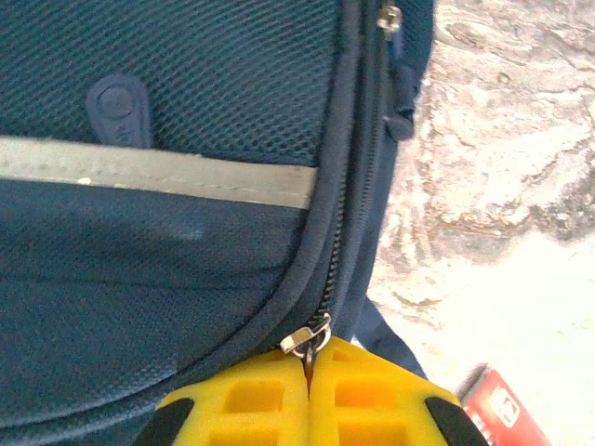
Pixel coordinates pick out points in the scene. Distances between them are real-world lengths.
Distance, the point at (426,375) to the point at (9,337)? About 0.247 m
Looking at this photo, what's the depth of the point at (426,375)? About 0.254 m
The point at (59,304) nearer to the lens than the point at (464,398)? (Y/N) Y
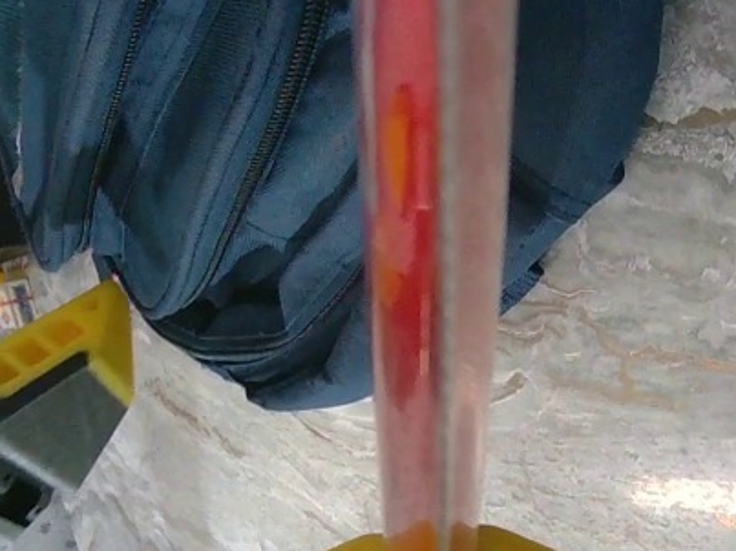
Distance, the point at (90,358) to the point at (641,466)? About 0.185 m
Looking at this photo, what's the depth of the point at (106,495)? About 0.653 m
The point at (539,466) nearer to the lens than the point at (625,53)? (Y/N) N
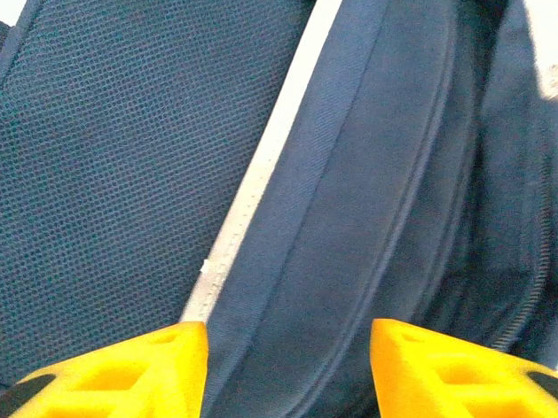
Distance, the point at (411,351) to the point at (145,338)? About 0.058 m
Looking at this photo, what's the depth of the point at (7,333)? About 0.127 m
The point at (145,338) nearer to the lens than the point at (14,369)? (Y/N) Y
